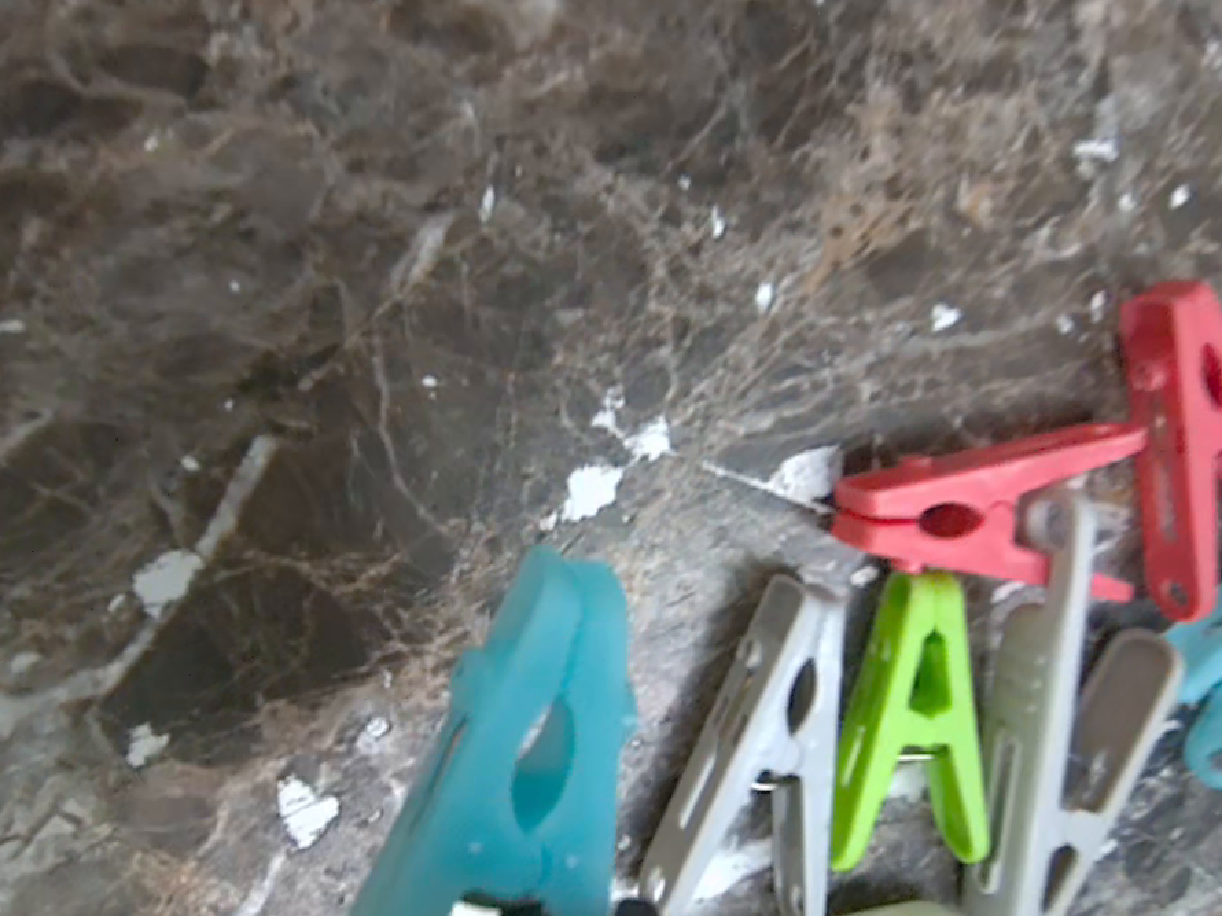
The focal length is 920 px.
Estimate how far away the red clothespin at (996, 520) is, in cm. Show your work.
True size ~ 2.1 cm
Edges: (982, 449), (1008, 580)
Apparent size = sqrt((1008 - 982)**2 + (580 - 449)**2) = 134 px
Depth = focal length * true size / apparent size = 920 * 2.1 / 134 = 14.4 cm
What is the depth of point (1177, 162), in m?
0.166
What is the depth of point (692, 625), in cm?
15.3
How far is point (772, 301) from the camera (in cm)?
15.0
